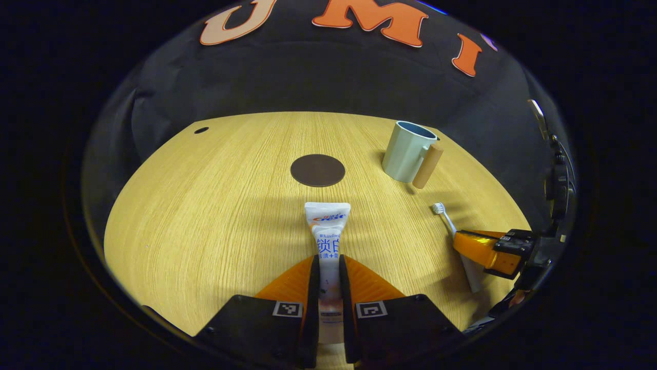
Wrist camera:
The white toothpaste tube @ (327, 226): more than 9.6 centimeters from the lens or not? yep
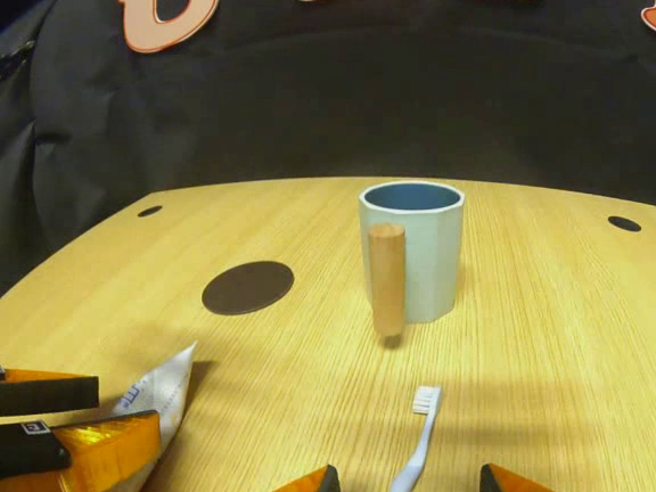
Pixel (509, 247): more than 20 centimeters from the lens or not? yep
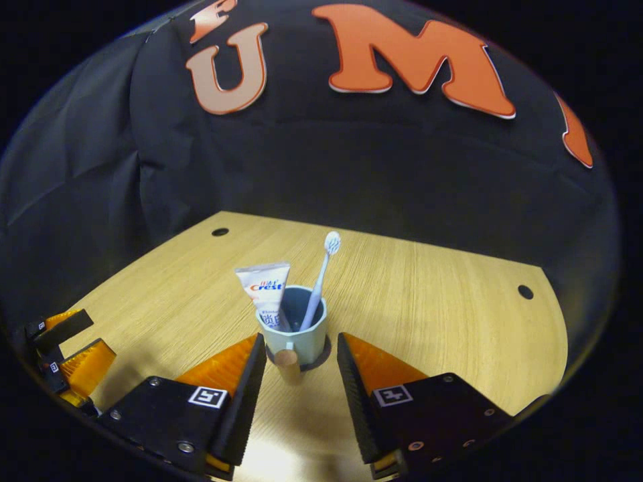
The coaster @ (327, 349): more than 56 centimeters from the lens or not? nope
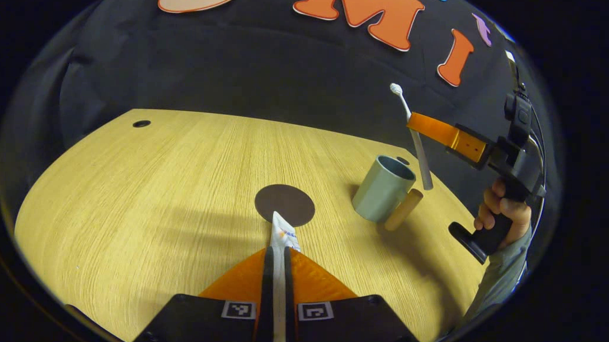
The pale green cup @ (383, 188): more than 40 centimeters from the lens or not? nope
